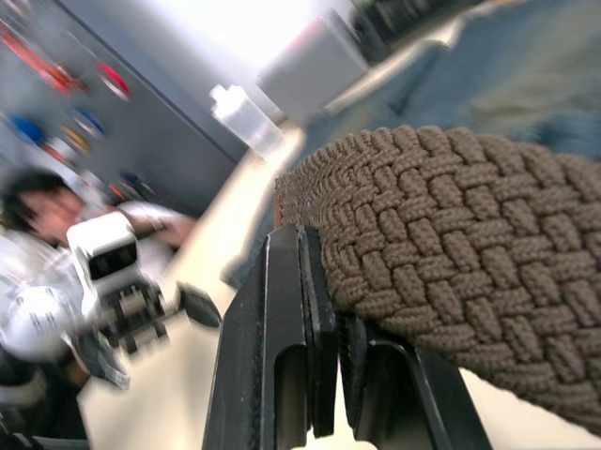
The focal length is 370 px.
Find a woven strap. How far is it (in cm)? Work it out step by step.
Location: (460, 234)
Endpoints: (420, 346), (517, 144)
Span in the image = √((517 − 420)² + (346 − 144)²) = 224 px
Real span ≈ 3.5 cm
Distance from the camera = focal length × real span ÷ span in the image = 370 × 3.5 ÷ 224 = 5.8 cm
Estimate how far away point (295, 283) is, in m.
0.065
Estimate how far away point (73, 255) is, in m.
0.299
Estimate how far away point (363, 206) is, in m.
0.064
